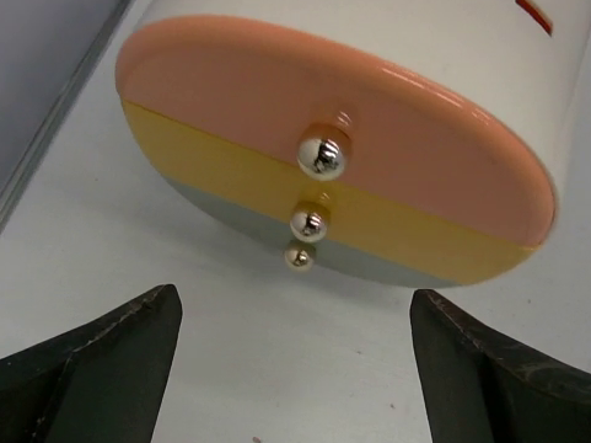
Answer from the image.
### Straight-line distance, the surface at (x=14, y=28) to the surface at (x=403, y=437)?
~44.3 centimeters

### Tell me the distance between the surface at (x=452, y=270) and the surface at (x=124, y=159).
~28.9 centimeters

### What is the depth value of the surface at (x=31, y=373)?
~8.2 centimeters

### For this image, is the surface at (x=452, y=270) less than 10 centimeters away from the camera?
no

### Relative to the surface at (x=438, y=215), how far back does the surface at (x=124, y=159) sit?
~19.5 centimeters

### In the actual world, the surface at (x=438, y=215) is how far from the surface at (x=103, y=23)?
~43.2 centimeters

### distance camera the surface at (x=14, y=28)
~39.6 centimeters

